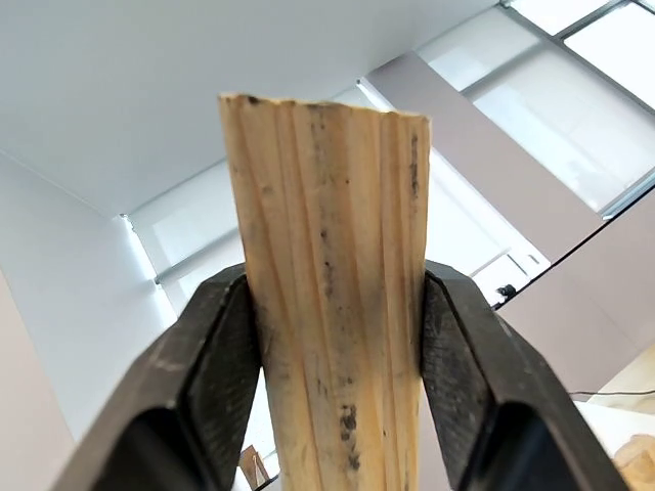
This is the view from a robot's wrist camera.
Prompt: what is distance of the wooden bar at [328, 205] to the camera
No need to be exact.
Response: It's roughly 7 cm from the lens.

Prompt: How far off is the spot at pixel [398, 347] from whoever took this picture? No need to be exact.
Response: It's roughly 8 cm from the lens.

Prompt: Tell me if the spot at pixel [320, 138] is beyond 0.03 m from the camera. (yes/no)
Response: yes

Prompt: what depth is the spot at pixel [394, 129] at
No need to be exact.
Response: Looks like 7 cm.

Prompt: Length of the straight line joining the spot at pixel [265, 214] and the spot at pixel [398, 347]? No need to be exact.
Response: That's roughly 5 cm.

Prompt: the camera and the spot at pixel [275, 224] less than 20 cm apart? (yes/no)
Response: yes

